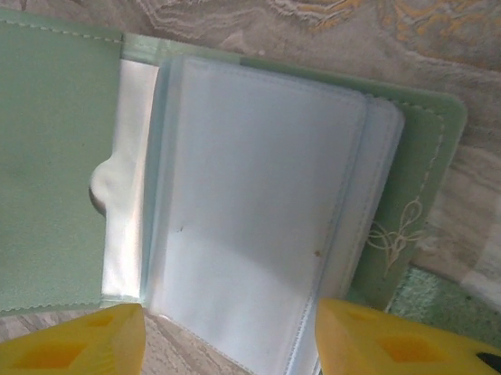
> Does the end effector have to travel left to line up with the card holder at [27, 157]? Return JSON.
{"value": true}
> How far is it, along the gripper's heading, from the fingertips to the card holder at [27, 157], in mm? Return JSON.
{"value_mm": 38}
